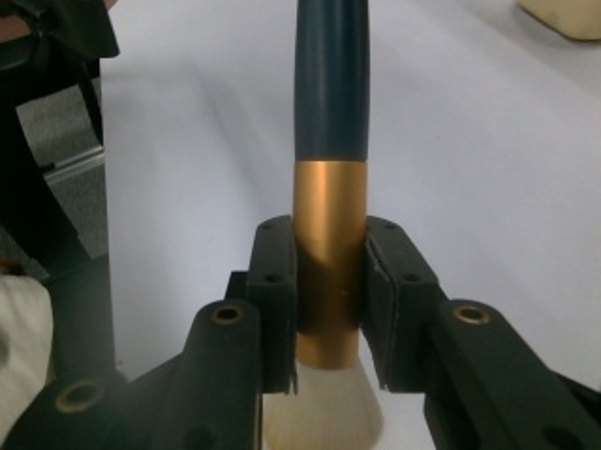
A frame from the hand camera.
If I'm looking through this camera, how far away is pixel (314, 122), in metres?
0.07 metres.
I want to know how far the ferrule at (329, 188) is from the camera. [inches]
3 inches.
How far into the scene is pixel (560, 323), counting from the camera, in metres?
0.17 metres.
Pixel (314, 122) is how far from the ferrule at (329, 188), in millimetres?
12 millimetres.
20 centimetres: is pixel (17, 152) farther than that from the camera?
Yes.
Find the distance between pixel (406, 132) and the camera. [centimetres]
25 centimetres.
